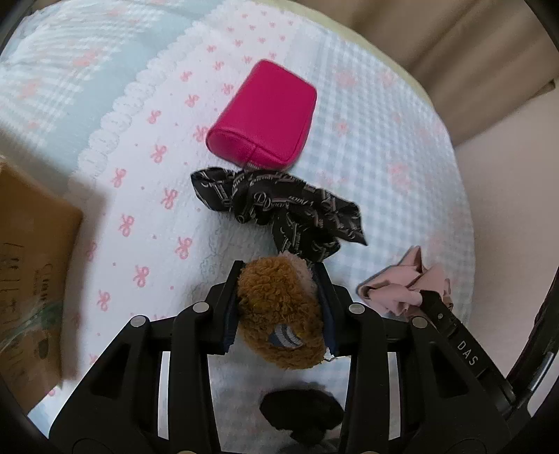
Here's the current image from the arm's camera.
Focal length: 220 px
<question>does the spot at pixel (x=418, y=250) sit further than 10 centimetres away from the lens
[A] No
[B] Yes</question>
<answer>B</answer>
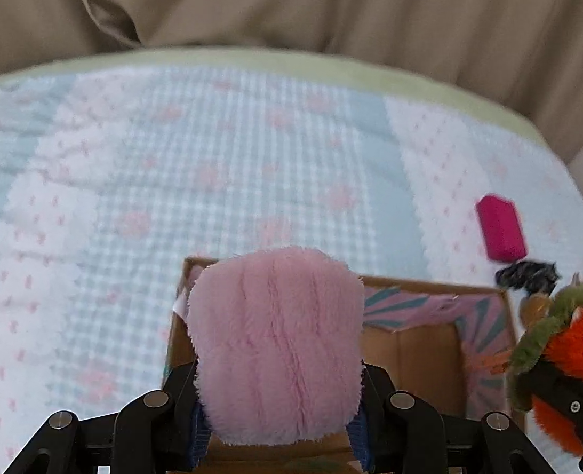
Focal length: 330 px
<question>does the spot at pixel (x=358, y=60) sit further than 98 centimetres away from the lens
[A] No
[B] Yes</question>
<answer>A</answer>
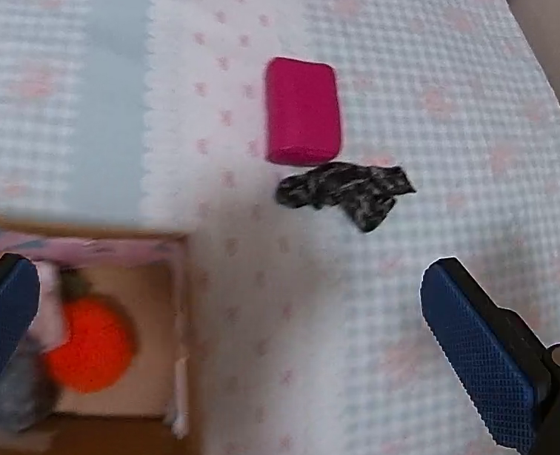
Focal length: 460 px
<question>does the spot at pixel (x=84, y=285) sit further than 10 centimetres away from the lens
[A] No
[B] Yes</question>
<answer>B</answer>
